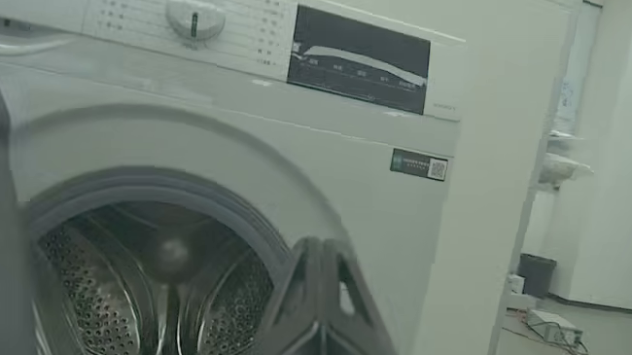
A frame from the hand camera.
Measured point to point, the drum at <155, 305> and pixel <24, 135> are 20.8 cm apart.
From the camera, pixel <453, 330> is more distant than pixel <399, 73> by 75.2 cm.
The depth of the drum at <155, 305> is 49.2 cm.
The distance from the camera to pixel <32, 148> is 41.6 cm.
